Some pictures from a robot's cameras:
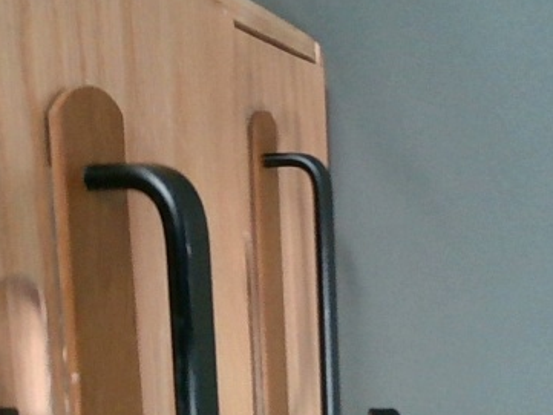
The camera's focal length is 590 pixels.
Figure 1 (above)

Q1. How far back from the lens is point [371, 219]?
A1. about 405 mm

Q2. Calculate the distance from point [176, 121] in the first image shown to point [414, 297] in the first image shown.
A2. about 241 mm

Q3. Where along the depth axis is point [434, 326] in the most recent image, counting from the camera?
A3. about 397 mm

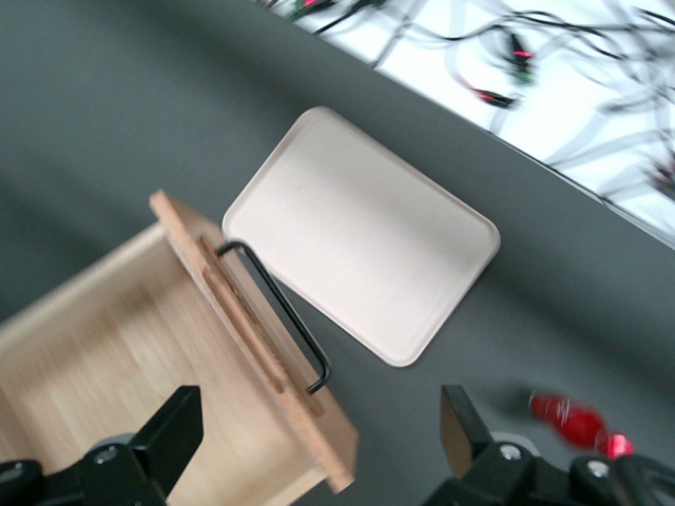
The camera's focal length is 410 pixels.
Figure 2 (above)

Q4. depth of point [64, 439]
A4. about 429 mm

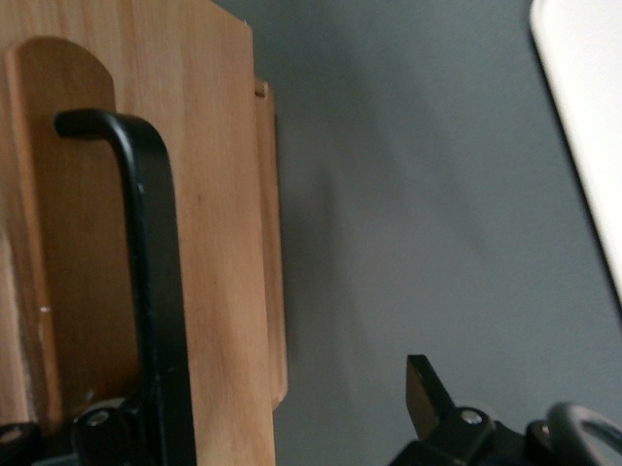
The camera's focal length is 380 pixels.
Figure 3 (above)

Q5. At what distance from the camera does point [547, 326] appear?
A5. about 302 mm

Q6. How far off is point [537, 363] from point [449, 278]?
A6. about 99 mm

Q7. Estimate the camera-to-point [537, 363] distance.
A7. about 309 mm

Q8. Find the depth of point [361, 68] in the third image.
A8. about 335 mm

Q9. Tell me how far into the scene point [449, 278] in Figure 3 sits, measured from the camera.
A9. about 329 mm

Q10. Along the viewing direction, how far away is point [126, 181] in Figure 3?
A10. about 101 mm

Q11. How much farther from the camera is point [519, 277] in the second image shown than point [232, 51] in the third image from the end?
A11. 352 mm

